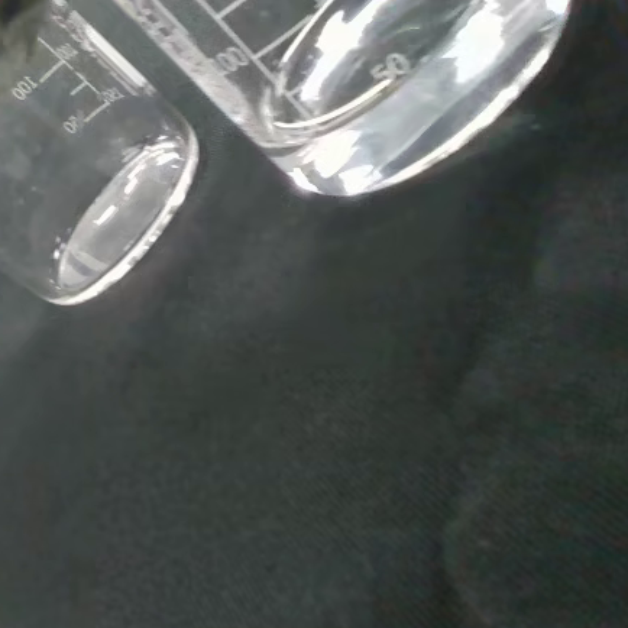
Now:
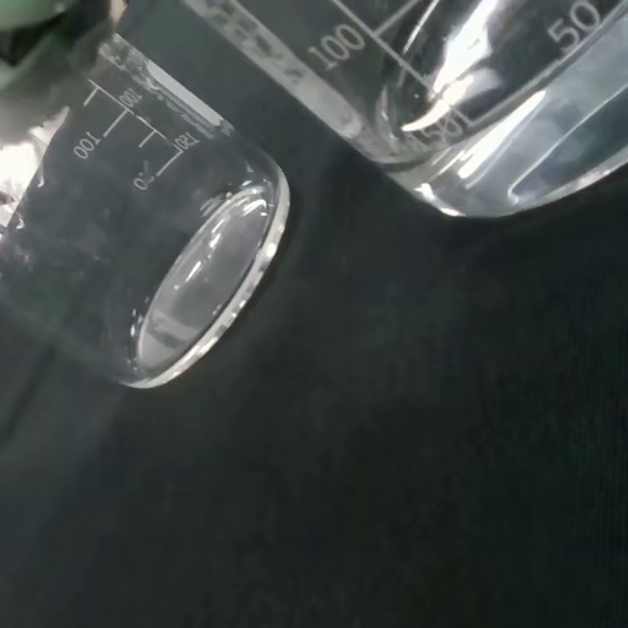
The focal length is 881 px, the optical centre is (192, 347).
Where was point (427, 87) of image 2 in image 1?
[292, 99]
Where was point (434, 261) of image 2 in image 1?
[296, 224]
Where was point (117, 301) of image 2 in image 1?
[43, 227]
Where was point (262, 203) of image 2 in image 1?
[175, 156]
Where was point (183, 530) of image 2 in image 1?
[87, 417]
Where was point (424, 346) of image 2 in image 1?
[280, 288]
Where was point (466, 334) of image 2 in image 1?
[309, 282]
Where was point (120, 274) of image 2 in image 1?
[49, 205]
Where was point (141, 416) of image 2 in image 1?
[57, 326]
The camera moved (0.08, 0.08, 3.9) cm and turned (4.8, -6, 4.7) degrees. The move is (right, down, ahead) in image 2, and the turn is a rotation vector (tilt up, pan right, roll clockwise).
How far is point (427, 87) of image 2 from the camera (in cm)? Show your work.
Match in image 1: (292, 99)
Lens distortion: small
Without the rotation = (292, 99) rotated by (-4.8, 6, -4.7) degrees = (366, 163)
Parallax in y = 163 − 87 = 76 px
Pixels from centre = 163 − 347 = -184 px
Depth = (focal length × move down − pixels from centre × move ahead) / parallax = (881 × 0.08 − (-184) × 3.9) / 76 = (70.48 − (-717.6)) / 76 = 788.08 / 76 = 10.4 cm
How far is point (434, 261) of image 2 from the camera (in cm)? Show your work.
Match in image 1: (296, 224)
Lens distortion: small
Without the rotation = (296, 224) rotated by (-4.8, 6, -4.7) degrees = (382, 285)
Parallax in x = 382 − 434 = -52 px
Pixels from centre = 382 − 192 = 190 px
Depth = (focal length × move right − pixels from centre × move ahead) / parallax = (881 × 0.08 − 190 × 3.9) / (-52) = (70.48 − 741) / (-52) = -670.52 / (-52) = 12.9 cm
